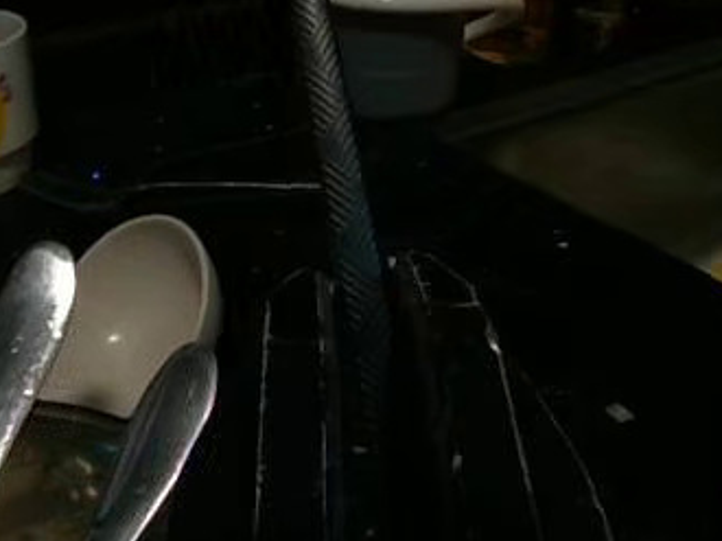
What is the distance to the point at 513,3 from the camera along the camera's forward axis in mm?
515

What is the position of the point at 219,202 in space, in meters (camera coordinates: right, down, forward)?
(-0.071, -0.034, 0.436)

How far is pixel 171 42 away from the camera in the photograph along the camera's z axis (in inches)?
22.24

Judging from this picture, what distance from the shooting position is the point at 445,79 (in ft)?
1.761

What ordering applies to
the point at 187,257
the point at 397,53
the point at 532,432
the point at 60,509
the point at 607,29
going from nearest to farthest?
1. the point at 532,432
2. the point at 60,509
3. the point at 187,257
4. the point at 397,53
5. the point at 607,29

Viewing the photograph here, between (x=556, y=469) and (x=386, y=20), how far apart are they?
1.480 feet

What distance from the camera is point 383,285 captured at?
3.79 inches

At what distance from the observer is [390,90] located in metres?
0.521

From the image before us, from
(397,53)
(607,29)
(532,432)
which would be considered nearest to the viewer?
(532,432)

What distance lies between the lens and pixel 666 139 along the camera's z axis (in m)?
0.612

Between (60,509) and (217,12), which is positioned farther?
(217,12)

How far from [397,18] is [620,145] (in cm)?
18.6

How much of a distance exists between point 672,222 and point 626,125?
0.321ft

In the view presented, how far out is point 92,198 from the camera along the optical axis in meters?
0.433

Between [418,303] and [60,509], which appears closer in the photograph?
[418,303]

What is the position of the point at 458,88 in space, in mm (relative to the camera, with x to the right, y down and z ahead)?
(62, -117, 568)

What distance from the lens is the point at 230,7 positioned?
1.916ft

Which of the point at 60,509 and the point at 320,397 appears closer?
the point at 320,397

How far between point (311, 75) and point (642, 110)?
532 millimetres

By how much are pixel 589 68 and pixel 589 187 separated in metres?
0.088

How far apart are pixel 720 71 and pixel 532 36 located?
0.131 meters

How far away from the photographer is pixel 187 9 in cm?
56.9

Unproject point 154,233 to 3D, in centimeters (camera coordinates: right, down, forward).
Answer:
(-7.2, -1.3, 30.3)
